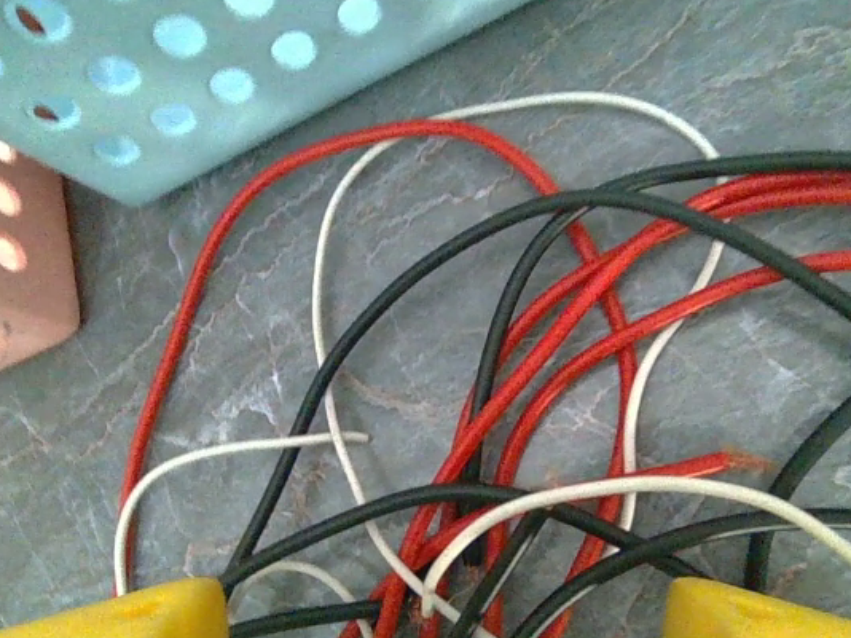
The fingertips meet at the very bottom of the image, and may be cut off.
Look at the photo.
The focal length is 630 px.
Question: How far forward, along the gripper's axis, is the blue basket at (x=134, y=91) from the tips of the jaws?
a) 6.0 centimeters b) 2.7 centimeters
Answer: a

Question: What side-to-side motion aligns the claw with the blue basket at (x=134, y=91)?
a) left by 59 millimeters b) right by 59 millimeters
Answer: a

